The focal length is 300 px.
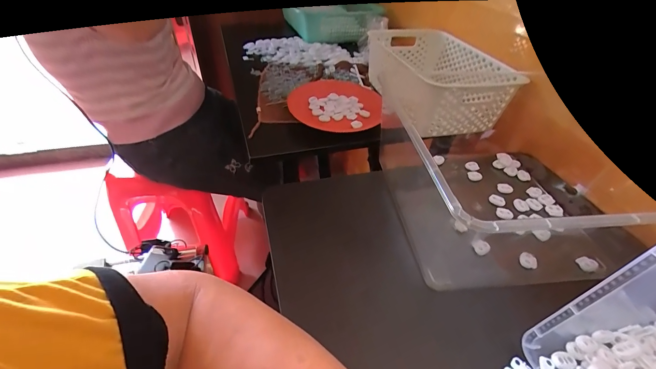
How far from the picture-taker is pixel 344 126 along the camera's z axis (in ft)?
1.961

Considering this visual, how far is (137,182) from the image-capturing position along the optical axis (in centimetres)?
81.7

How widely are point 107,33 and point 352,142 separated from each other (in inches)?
15.45

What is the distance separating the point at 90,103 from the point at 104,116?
0.146ft

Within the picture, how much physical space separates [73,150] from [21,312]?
5.673ft

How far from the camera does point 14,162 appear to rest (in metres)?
1.377

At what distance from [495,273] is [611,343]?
11.3cm

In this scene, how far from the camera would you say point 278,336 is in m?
0.244

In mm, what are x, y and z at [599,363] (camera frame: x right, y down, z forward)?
(249, 164, 273)

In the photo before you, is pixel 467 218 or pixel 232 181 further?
pixel 232 181

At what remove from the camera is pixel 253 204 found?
1461mm

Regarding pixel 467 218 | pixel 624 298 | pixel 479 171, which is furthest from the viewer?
pixel 479 171

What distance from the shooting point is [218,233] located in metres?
1.131

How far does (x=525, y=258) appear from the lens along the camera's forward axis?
0.369 meters

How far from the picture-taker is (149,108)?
0.715 metres

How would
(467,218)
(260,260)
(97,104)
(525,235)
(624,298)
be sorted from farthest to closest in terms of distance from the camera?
1. (260,260)
2. (97,104)
3. (525,235)
4. (624,298)
5. (467,218)

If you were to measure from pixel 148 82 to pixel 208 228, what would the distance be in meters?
0.584

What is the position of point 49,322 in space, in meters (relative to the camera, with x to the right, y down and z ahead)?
(-0.160, 0.079, 0.171)

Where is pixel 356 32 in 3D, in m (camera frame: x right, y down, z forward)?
(0.098, -0.525, 1.029)

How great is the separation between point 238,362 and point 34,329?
0.124m

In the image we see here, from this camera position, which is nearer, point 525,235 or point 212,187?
point 525,235

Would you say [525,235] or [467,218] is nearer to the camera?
[467,218]

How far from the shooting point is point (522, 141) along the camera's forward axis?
541 millimetres
